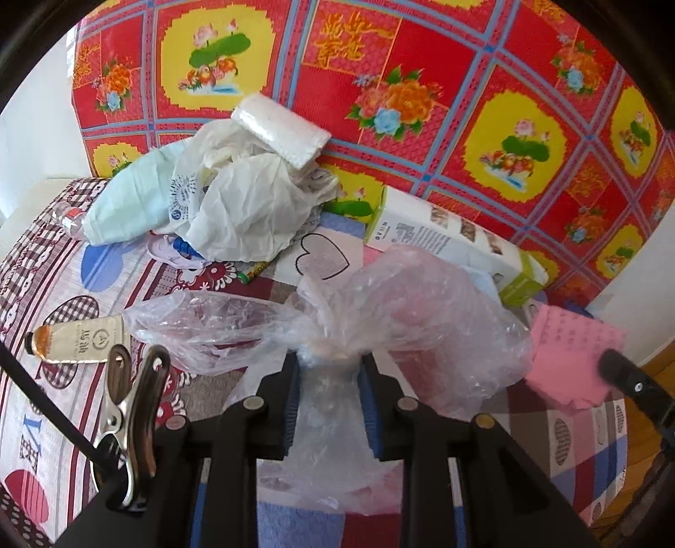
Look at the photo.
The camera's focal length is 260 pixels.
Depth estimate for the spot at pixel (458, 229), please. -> That's 21.5 centimeters.
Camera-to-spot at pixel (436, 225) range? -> The depth is 21.1 centimeters.
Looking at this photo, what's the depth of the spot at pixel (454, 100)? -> It's roughly 15.3 centimeters from the lens.
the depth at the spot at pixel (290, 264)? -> The camera is 21.5 centimeters from the spot at pixel (290, 264).
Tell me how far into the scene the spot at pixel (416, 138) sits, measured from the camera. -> Somewhere near 19.1 centimeters.
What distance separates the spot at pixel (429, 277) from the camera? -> Estimated at 13.5 centimeters.
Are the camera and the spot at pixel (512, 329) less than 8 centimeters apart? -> nope
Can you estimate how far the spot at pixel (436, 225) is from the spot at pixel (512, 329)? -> About 11.7 centimeters, straight-line.
